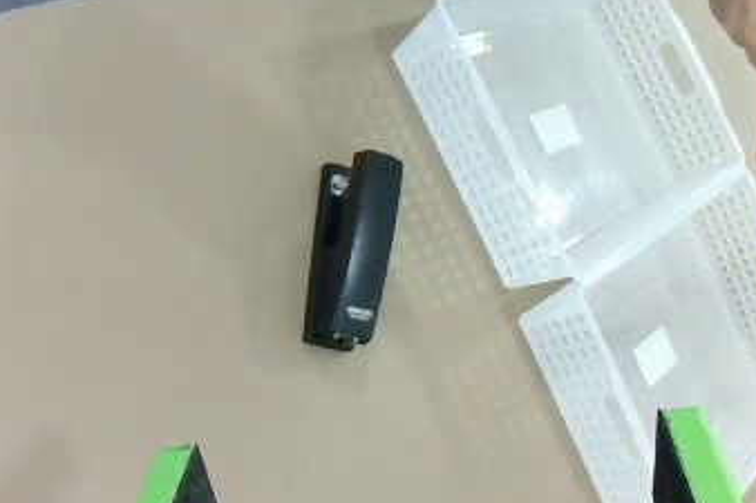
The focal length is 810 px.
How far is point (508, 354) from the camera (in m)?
0.558
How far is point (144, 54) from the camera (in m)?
0.478
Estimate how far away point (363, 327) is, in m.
0.459
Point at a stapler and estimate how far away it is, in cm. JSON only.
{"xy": [354, 249], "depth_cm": 46.1}
